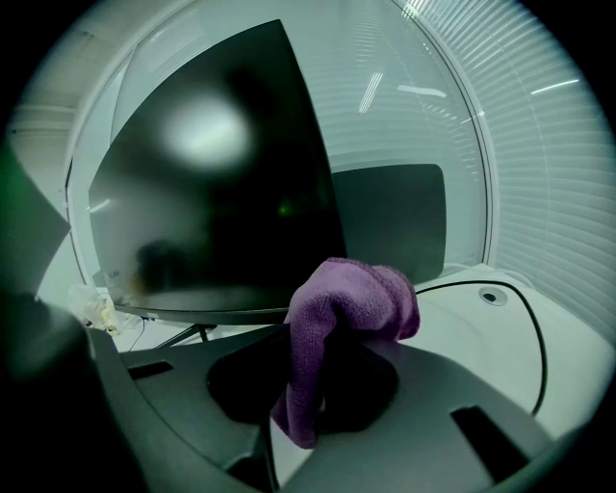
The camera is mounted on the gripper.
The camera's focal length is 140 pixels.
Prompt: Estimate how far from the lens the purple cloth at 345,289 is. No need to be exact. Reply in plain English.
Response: It's 8 cm away.

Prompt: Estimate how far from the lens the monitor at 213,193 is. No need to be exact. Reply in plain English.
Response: It's 12 cm away.

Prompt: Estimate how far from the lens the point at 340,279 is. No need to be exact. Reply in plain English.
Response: It's 9 cm away.

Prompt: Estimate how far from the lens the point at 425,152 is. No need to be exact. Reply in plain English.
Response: It's 23 cm away.

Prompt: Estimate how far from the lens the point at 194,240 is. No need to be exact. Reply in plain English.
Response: It's 13 cm away.

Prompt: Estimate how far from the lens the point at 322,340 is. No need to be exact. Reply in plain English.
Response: It's 8 cm away.

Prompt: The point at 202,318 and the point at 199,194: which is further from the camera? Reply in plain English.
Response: That's the point at 202,318.

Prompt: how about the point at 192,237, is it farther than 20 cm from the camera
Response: No

